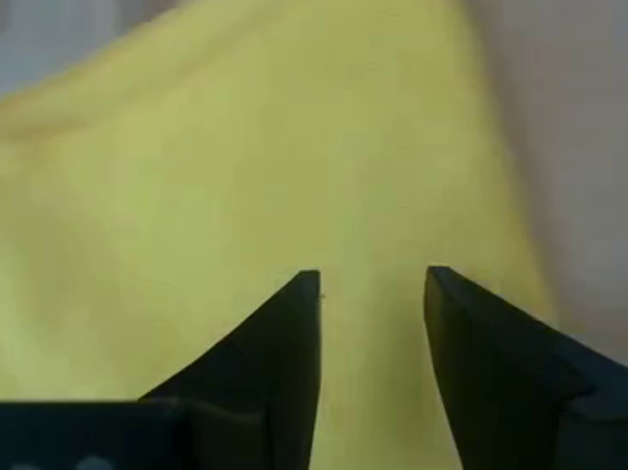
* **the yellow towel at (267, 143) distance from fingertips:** 6.1 cm
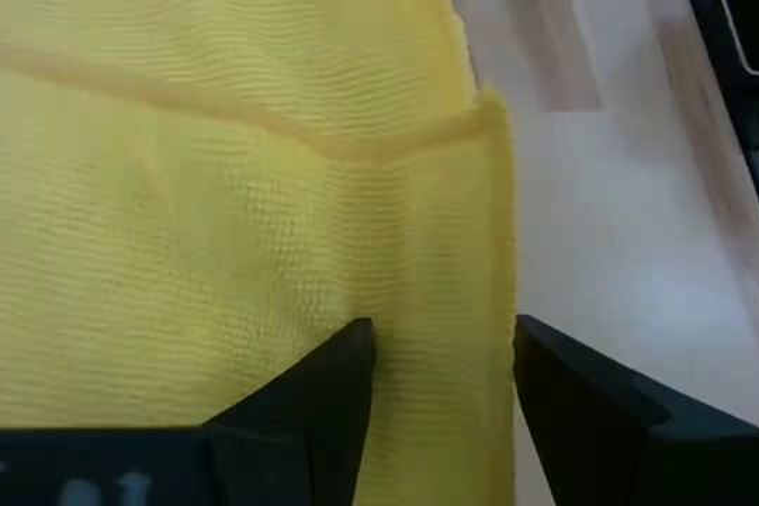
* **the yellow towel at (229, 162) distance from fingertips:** 6.6 cm
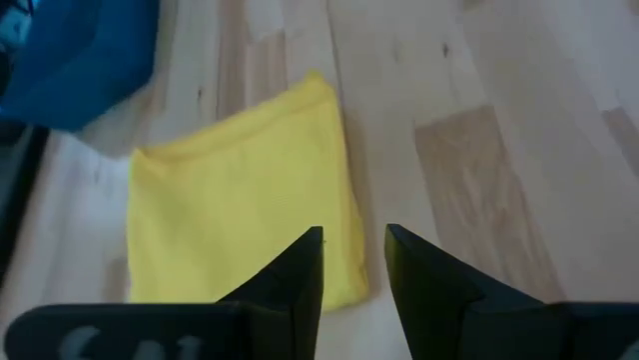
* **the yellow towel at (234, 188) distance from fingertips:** 16.7 cm
